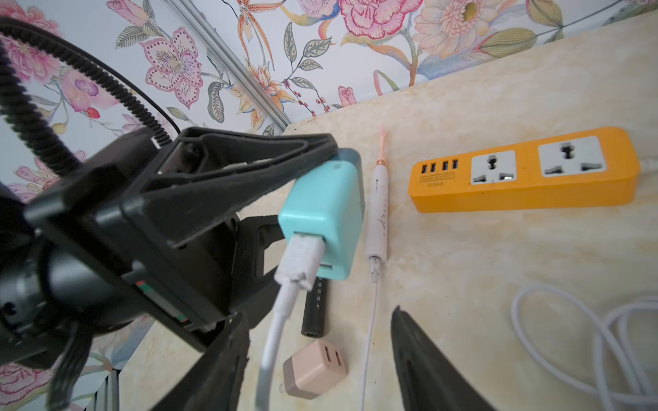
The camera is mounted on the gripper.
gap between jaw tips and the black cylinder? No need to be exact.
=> 17cm
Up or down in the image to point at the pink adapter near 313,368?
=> down
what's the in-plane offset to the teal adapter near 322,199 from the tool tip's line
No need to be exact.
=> left: 0cm; up: 5cm
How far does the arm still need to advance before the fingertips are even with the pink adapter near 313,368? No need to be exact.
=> 5cm
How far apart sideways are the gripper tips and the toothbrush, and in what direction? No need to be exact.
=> right: 7cm
